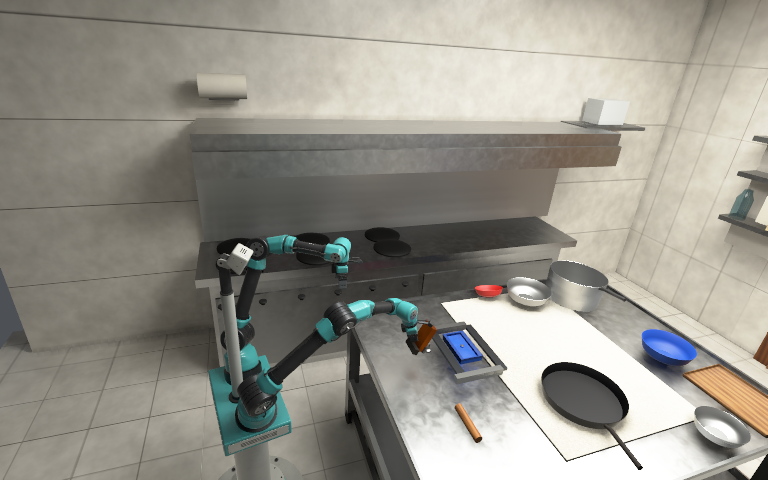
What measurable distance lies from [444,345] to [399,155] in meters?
1.372

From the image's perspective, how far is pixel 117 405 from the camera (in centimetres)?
283.6

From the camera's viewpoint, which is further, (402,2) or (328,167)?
(402,2)

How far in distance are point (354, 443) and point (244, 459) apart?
0.869 m

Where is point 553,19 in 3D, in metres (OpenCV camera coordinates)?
(1.434, -1.865, 3.470)

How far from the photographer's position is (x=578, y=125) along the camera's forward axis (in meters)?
3.725

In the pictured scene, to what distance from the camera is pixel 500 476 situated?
5.153 ft

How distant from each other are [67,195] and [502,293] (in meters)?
3.085

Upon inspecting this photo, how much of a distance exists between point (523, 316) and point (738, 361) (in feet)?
8.805

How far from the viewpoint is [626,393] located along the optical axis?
198.9cm

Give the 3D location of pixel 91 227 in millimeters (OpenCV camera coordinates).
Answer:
(-2134, -91, 2993)

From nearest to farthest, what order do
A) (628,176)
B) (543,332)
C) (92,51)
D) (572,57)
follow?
(543,332)
(92,51)
(572,57)
(628,176)

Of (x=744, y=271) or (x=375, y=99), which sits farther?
(x=744, y=271)

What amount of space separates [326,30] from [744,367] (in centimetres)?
451.0

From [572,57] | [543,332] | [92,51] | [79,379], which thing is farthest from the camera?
[572,57]

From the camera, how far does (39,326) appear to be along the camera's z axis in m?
3.169

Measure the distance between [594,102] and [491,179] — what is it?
1.165 metres

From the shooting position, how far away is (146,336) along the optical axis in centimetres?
348.7

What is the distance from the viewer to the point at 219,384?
1989 millimetres

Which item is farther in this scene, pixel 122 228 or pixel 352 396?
pixel 122 228

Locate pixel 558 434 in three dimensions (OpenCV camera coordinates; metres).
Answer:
(0.743, 0.828, 1.746)

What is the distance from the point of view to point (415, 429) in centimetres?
174.1

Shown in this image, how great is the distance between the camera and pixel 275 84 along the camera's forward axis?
2.988 m
